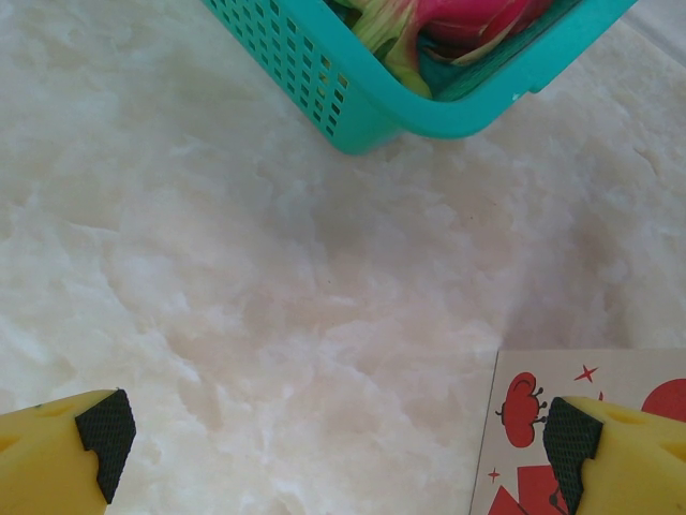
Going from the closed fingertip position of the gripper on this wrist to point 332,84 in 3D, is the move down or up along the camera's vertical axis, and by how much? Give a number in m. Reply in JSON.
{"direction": "up", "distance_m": 0.113}

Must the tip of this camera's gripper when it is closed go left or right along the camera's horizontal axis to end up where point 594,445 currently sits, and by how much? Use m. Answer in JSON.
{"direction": "right", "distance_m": 0.048}

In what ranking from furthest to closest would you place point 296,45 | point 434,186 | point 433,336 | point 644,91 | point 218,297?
point 644,91 → point 434,186 → point 433,336 → point 218,297 → point 296,45

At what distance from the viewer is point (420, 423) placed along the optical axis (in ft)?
0.75

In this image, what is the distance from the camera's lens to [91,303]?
7.85 inches

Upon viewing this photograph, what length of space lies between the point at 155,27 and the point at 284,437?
0.24 metres

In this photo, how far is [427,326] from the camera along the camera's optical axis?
243 mm

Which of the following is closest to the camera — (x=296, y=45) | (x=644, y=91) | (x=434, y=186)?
(x=296, y=45)

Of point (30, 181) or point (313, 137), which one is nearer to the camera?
point (30, 181)

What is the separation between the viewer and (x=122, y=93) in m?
0.23

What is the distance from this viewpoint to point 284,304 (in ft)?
0.73

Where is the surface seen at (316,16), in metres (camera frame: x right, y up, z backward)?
(-0.007, 0.084, -0.143)

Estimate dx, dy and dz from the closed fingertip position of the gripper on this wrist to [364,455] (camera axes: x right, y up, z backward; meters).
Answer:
(0.014, -0.066, -0.123)

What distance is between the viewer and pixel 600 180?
1.002ft

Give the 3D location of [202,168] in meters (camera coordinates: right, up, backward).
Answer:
(-0.073, 0.050, -0.229)

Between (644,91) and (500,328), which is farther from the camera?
(644,91)

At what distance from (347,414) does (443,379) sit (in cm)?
5.9

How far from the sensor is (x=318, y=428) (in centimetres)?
21.4

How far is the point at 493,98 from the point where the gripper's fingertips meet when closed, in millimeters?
127

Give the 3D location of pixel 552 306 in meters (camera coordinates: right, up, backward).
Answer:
(0.139, -0.029, -0.269)

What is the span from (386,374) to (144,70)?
0.21 metres

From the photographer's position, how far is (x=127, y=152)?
0.722ft

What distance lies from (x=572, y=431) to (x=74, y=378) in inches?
7.82

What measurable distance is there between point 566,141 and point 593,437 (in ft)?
0.93

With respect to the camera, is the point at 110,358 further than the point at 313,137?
No

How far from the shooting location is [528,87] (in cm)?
16.2

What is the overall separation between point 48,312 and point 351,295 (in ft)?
0.48
